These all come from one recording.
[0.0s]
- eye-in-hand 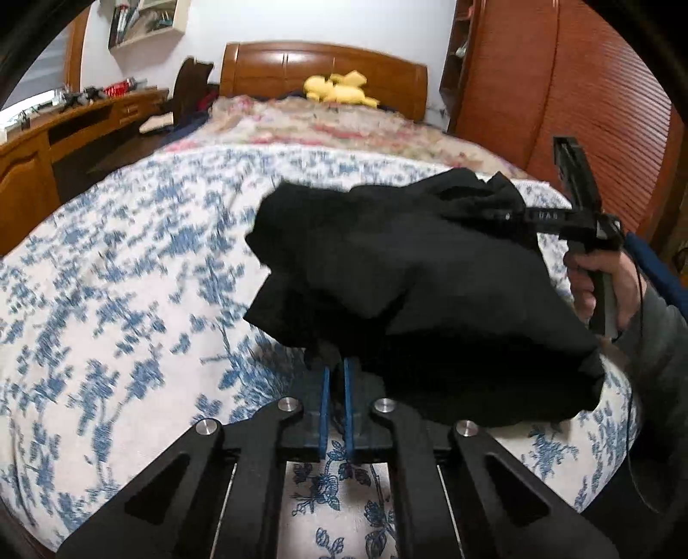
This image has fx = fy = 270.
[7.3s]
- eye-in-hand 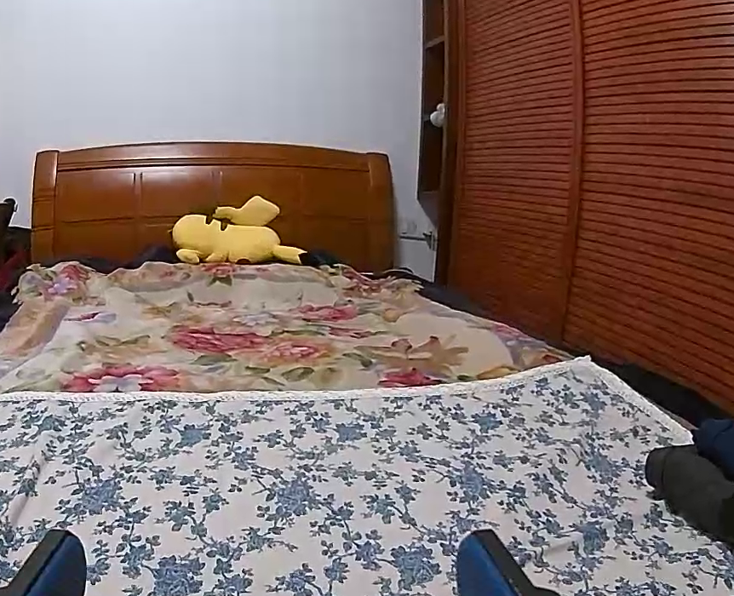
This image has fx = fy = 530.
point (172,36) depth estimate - 1.831 meters.
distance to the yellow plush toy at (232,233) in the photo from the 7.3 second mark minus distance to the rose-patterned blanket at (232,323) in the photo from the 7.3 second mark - 0.495 meters.
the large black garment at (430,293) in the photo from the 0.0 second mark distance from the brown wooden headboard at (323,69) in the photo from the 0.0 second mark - 1.844 meters.
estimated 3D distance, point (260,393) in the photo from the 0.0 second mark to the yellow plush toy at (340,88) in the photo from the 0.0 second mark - 1.683 meters.
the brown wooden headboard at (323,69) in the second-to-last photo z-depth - 1.271 meters.
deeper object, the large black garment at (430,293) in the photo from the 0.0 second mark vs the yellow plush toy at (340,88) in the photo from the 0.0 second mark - The yellow plush toy.
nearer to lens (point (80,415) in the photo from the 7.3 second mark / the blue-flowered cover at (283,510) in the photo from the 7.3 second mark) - The blue-flowered cover at (283,510) in the photo from the 7.3 second mark.
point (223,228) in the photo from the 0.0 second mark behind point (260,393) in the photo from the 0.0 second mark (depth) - 0.140 meters.
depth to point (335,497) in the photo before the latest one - 0.095 meters.
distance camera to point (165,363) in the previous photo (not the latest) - 0.142 meters.
